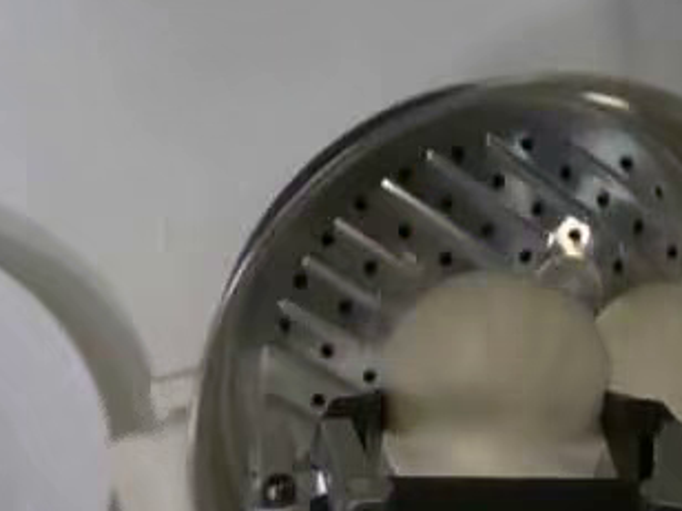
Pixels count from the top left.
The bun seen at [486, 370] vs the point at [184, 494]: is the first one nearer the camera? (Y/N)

Y

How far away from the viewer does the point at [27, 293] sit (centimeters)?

About 46.0 cm

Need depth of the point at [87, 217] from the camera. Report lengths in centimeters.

About 48.4 cm

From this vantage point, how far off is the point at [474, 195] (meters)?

About 0.346 m

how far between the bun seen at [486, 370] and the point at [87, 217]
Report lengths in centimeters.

About 33.8 cm

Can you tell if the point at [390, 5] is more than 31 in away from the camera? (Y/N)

N

